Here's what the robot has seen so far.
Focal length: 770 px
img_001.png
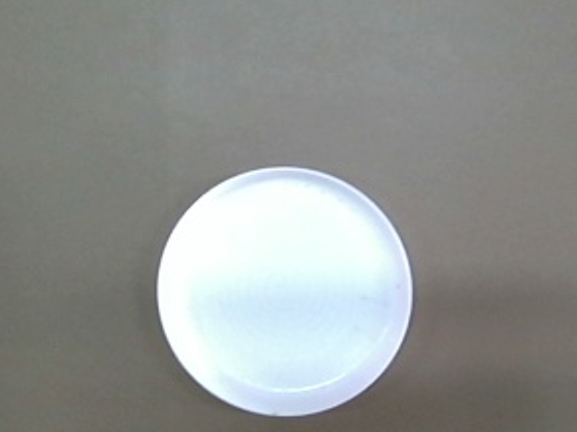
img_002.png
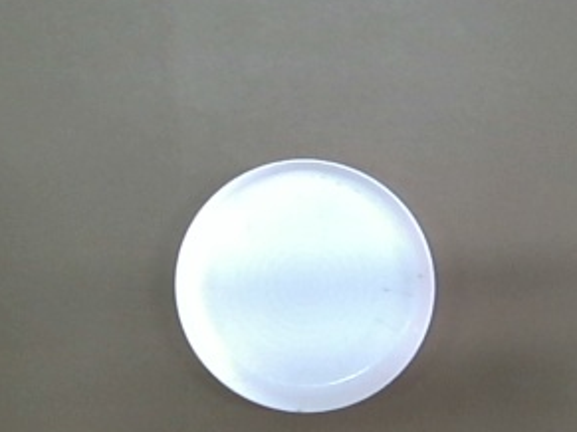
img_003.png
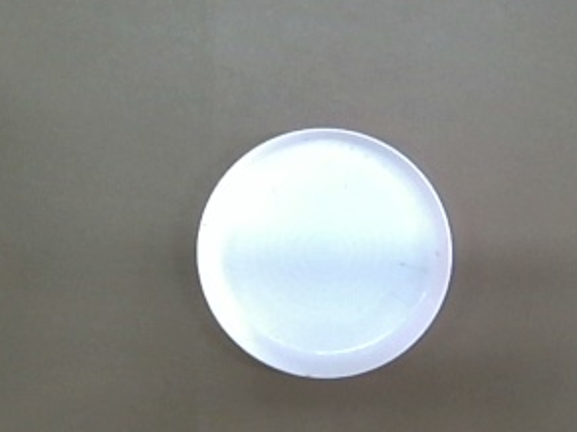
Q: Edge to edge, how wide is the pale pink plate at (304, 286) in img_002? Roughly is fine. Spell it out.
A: Nineteen centimetres.
